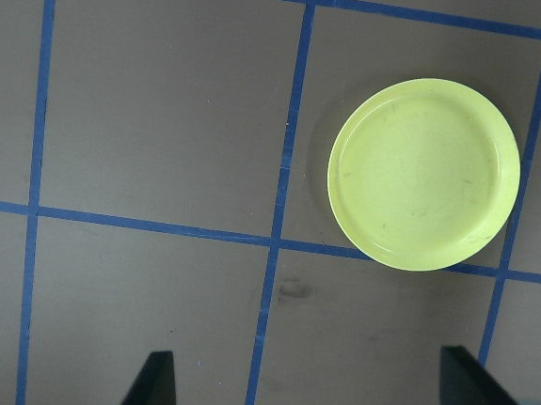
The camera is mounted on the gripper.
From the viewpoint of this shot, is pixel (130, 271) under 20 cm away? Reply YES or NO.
NO
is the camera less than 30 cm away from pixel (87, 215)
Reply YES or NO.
NO
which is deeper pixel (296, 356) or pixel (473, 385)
Pixel (296, 356)
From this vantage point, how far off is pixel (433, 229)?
44.0 cm
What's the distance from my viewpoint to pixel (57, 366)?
46.7 cm
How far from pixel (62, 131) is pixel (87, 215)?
8.7 cm
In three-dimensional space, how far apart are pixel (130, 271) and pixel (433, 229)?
31.2 cm
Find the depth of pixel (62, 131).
42.5 cm
